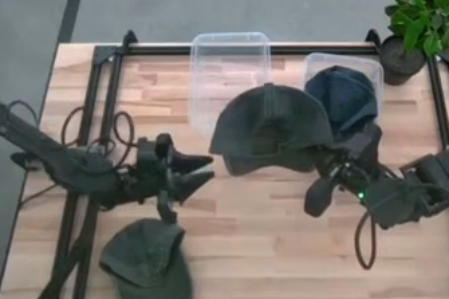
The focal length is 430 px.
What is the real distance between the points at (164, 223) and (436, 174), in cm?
43.7
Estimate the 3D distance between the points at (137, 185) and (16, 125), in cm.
22.7
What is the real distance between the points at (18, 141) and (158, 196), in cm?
26.1
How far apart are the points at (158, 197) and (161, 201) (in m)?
0.011
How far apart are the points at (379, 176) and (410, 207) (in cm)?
10.2
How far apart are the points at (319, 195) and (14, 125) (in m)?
0.524
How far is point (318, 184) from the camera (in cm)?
64.8
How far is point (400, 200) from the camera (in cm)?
57.1
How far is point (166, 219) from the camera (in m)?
0.705
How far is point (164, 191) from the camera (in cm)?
71.0
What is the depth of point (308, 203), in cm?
66.0
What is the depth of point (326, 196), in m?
0.644
